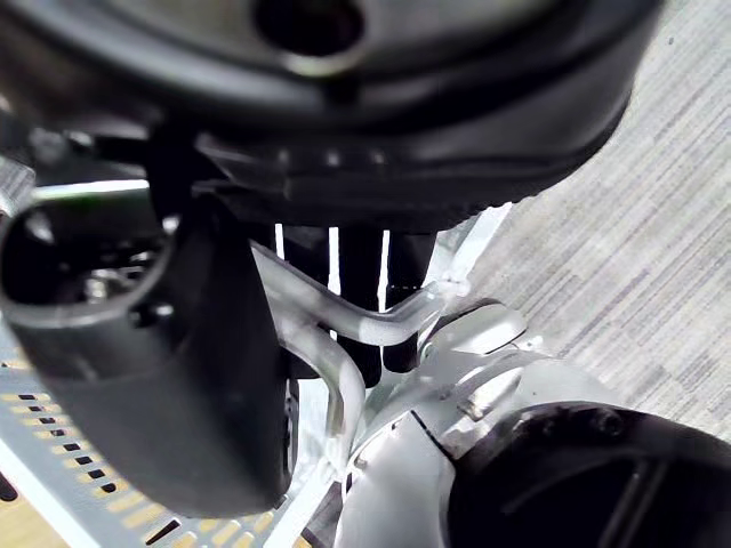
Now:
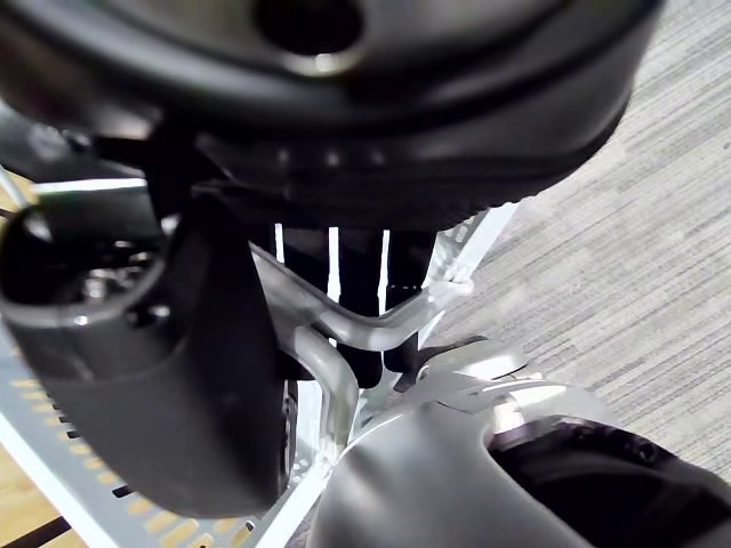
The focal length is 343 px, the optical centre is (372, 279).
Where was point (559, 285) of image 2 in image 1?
[545, 224]
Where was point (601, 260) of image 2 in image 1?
[580, 188]
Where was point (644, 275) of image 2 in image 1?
[626, 191]
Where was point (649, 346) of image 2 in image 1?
[650, 259]
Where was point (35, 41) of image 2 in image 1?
on the gripper
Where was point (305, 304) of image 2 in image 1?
moved
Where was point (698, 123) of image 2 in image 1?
hidden
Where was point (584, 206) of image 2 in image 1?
hidden
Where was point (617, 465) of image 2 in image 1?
moved
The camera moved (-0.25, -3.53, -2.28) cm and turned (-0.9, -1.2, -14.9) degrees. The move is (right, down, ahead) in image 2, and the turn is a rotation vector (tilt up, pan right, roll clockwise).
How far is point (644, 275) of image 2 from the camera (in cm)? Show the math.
In image 1: (626, 191)
Lens distortion: small
Corrected for the turn = (626, 191) rotated by (0.9, 1.2, 14.9) degrees = (653, 254)
Shift in y = 254 − 275 = -21 px
Pixels from centre = 254 − 279 = -25 px
Depth = (focal length × move down − pixels from centre × move ahead) ÷ shift = (343 × (-3.53) − (-25) × (-2.28)) ÷ (-21) = (-1210.79 − 57) ÷ (-21) = -1267.79 ÷ (-21) = 60.4 cm
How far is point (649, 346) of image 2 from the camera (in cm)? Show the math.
In image 1: (650, 259)
Lens distortion: small
Corrected for the turn = (650, 259) rotated by (0.9, 1.2, 14.9) degrees = (658, 328)
Shift in y = 328 − 346 = -18 px
Pixels from centre = 328 − 279 = 49 px
Depth = (focal length × move down − pixels from centre × move ahead) ÷ shift = (343 × (-3.53) − 49 × (-2.28)) ÷ (-18) = (-1210.79 − (-111.72)) ÷ (-18) = -1099.07 ÷ (-18) = 61.1 cm
